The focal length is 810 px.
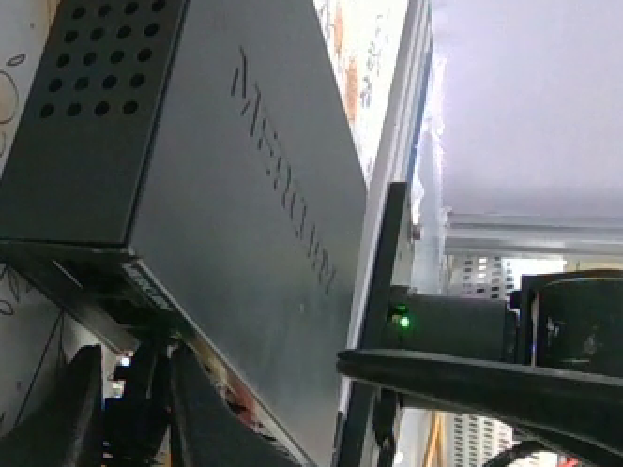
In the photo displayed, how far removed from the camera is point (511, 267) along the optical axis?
859mm

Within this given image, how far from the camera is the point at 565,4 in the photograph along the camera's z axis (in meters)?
0.65

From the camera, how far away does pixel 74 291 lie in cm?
12.9

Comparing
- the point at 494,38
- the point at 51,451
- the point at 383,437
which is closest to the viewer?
the point at 51,451

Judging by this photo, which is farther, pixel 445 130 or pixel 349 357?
pixel 445 130

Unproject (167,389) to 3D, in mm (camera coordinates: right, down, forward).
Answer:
(-23, 25, 125)

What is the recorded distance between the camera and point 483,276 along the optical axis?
878mm

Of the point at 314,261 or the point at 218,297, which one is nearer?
the point at 218,297

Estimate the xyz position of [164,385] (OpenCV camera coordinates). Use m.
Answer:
(-0.026, 0.026, 0.138)

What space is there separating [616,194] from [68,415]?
75.4 centimetres

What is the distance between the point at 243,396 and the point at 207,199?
0.160ft

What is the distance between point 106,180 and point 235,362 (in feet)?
0.18

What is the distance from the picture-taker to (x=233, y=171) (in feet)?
0.50

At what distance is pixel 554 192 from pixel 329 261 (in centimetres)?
61.1

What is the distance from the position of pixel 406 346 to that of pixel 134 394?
31.5 centimetres

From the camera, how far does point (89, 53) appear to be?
0.418ft

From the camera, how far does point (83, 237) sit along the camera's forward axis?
0.11m

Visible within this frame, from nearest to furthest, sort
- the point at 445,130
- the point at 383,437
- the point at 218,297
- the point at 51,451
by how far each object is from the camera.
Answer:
the point at 51,451
the point at 218,297
the point at 383,437
the point at 445,130

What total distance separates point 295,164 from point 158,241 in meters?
0.08

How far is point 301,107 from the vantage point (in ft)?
0.65

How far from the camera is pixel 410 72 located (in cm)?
56.2

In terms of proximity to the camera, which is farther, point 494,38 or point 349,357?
point 494,38

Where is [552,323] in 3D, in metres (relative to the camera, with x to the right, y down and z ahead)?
(0.113, 0.044, 0.417)
